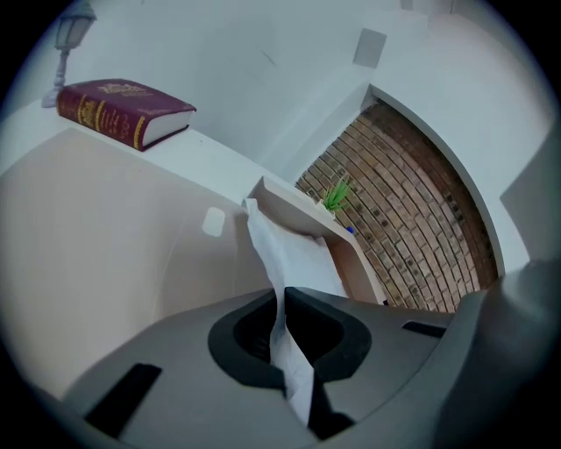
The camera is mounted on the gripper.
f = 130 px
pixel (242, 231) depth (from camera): 14.6 centimeters
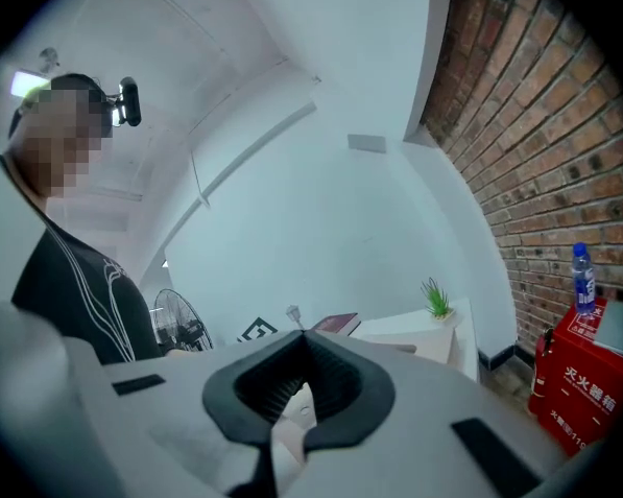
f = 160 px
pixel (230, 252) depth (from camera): 113.1 centimeters
